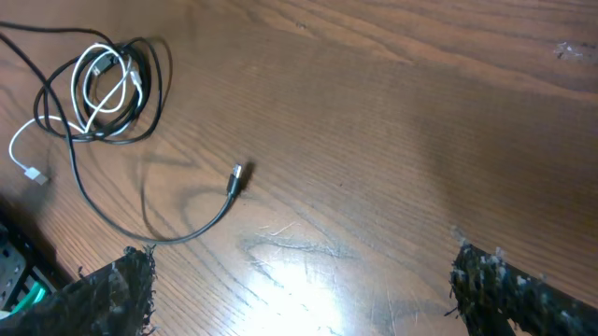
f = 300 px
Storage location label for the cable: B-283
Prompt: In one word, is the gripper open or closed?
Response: Open

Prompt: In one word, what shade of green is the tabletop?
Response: Brown

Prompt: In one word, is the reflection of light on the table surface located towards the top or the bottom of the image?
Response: Bottom

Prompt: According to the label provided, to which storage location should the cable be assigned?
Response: The cable should be assigned to storage location B-283.

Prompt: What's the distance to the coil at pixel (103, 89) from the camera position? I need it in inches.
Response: 17.0 inches

